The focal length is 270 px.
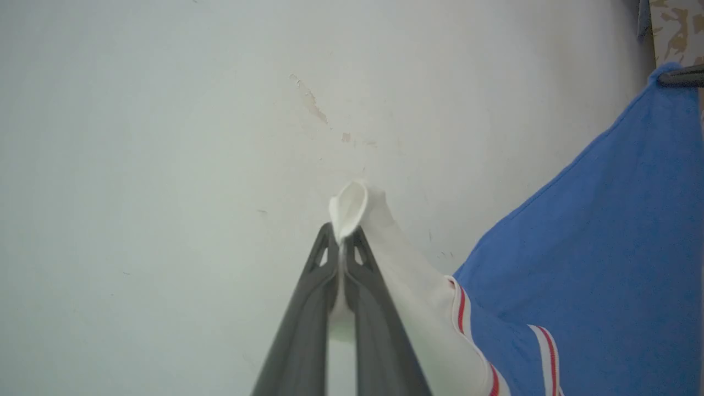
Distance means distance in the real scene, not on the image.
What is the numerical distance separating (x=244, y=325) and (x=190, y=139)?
306 millimetres

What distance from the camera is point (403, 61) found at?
50.7cm

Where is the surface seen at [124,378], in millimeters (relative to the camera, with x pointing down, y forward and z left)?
(281, 387, 335)

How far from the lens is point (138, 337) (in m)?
0.392

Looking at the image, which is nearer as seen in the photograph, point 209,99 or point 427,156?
point 209,99

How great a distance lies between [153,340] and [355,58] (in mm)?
559

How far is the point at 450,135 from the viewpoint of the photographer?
0.531m

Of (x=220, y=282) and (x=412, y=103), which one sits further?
(x=412, y=103)

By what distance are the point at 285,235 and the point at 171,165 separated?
205mm

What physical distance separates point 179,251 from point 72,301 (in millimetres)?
159

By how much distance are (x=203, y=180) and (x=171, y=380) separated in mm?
313

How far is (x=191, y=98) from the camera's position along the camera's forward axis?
42.3 cm

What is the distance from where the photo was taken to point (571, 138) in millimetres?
620

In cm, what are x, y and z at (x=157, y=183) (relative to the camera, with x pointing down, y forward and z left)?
(-0.9, 41.0, 29.3)

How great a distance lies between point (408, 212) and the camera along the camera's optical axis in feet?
1.666

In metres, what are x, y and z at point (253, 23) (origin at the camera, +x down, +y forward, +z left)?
(-0.274, 0.444, 0.159)

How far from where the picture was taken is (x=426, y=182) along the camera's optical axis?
517 mm

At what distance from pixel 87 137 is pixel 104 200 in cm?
9.3

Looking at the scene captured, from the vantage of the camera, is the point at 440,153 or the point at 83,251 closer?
the point at 83,251

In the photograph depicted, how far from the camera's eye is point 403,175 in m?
0.505

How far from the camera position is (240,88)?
0.441 metres
